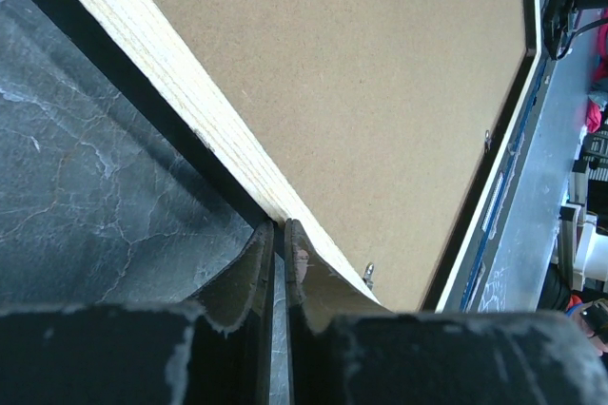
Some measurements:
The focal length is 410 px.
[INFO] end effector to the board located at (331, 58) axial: 2.5 in
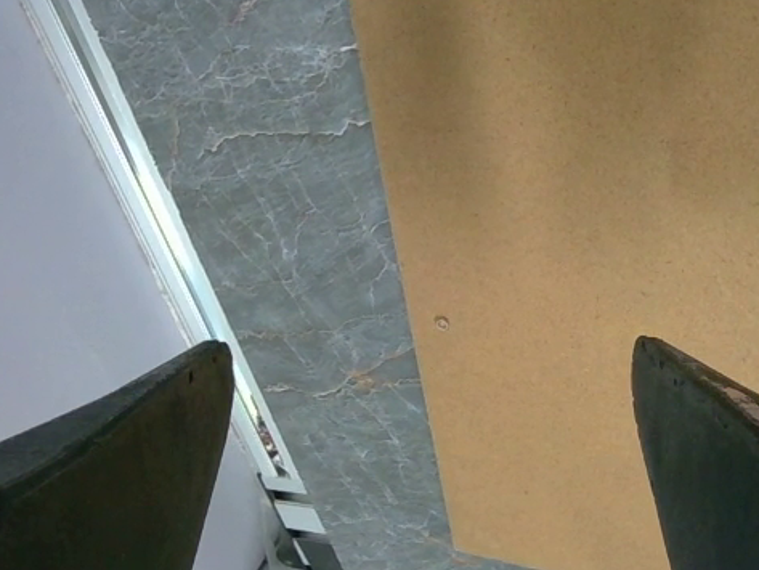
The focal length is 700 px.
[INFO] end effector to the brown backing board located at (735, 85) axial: 2.1 in
